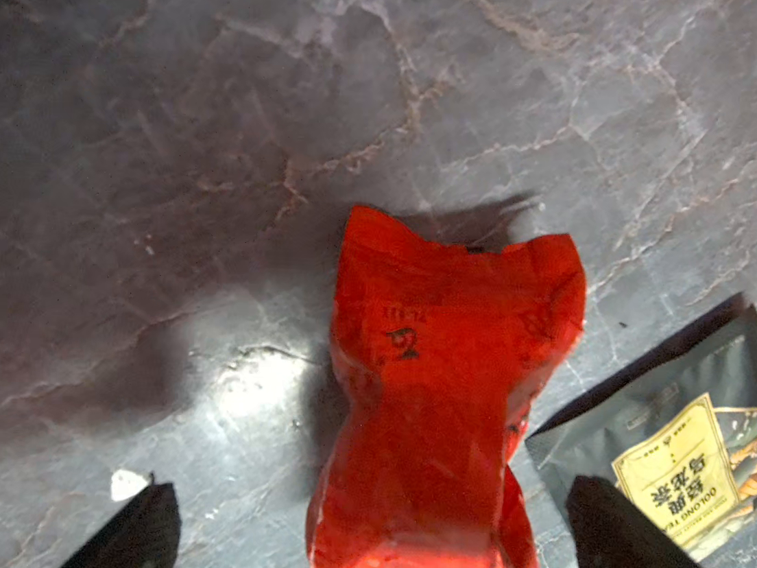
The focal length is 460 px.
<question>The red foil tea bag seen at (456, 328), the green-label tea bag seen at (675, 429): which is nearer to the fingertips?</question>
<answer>That would be the red foil tea bag.</answer>
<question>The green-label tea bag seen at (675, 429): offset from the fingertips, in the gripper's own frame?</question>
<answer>It's 95 mm to the right, 27 mm down and 43 mm forward.</answer>
